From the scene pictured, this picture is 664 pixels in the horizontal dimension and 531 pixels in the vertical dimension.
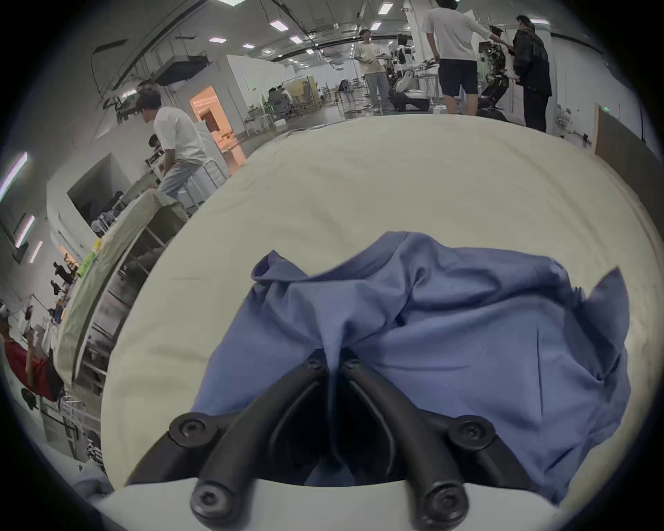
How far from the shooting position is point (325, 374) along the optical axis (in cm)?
8.2

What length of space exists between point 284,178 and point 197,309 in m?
0.271

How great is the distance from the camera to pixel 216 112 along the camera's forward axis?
4.541m

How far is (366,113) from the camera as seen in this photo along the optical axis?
3049 millimetres

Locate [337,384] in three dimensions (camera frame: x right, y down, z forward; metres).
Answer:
(0.002, 0.057, 0.083)

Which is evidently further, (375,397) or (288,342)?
(288,342)

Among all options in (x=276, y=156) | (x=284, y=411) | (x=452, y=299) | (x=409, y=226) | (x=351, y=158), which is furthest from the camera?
(x=276, y=156)

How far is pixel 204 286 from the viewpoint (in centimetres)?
20.1

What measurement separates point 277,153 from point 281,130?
4606 mm

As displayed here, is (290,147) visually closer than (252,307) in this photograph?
No

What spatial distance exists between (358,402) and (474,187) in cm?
26.6

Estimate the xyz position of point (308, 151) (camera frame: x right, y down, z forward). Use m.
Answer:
(-0.058, -0.279, 0.423)

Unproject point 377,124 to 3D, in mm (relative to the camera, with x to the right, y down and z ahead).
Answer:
(136, -425, 482)

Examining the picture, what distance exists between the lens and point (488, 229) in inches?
5.96

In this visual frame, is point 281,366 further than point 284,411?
Yes

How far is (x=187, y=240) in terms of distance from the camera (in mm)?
304

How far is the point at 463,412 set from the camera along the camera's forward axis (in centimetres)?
7.1

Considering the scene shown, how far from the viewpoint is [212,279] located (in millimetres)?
205

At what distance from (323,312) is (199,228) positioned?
0.344 meters

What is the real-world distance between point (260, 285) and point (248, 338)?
0.142 ft

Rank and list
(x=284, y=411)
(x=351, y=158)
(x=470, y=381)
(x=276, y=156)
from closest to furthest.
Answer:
(x=284, y=411), (x=470, y=381), (x=351, y=158), (x=276, y=156)

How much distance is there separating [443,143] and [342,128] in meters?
0.353

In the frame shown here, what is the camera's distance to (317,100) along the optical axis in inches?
189.07
